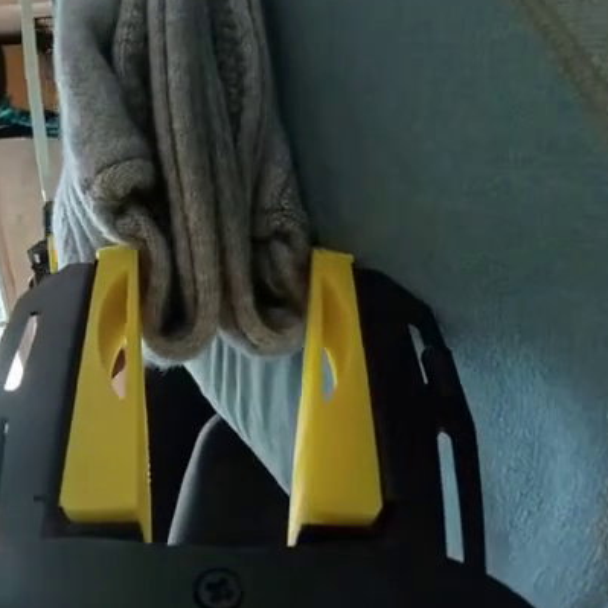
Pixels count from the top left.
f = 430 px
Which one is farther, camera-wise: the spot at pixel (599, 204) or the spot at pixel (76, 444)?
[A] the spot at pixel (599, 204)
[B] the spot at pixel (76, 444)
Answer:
A
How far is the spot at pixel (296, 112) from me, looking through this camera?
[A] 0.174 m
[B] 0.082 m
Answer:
A
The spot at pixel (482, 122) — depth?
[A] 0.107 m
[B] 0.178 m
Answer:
A
